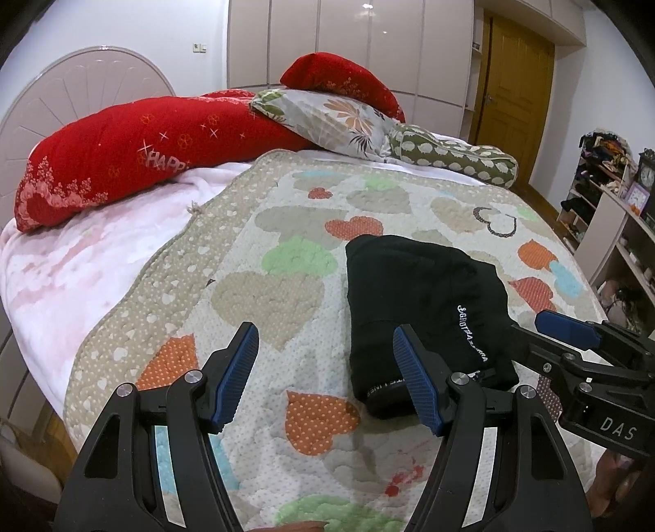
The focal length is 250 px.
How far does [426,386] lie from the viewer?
0.240ft

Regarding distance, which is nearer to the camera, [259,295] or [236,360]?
[236,360]

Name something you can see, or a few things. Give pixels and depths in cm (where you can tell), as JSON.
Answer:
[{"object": "wooden door", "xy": [516, 82]}, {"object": "pink blanket", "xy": [82, 270]}, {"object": "heart-patterned quilt", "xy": [287, 295], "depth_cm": 27.4}, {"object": "floral pillow", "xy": [336, 119], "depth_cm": 60.1}, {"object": "black pants", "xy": [422, 311], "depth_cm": 21.2}, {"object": "green bolster", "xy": [455, 160], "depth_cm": 61.7}]

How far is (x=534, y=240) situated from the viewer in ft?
1.264

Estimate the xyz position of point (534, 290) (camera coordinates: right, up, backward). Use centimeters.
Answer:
(32.2, -3.5, -28.6)

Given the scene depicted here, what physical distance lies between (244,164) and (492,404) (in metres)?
0.640

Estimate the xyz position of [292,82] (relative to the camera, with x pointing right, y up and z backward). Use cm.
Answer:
(-9.6, 55.2, -59.8)

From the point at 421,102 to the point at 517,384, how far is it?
2.186m

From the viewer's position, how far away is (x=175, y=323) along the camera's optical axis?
9.03 inches

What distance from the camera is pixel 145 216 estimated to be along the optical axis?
415 millimetres

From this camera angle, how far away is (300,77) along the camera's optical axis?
59.5 cm

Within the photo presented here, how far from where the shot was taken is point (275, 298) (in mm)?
269

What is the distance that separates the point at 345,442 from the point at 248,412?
0.079m

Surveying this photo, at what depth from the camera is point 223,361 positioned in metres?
0.085

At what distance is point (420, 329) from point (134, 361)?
0.264 meters

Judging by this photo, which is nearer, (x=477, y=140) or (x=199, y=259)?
(x=199, y=259)

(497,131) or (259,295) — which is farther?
(497,131)

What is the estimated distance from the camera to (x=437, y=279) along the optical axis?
0.235m
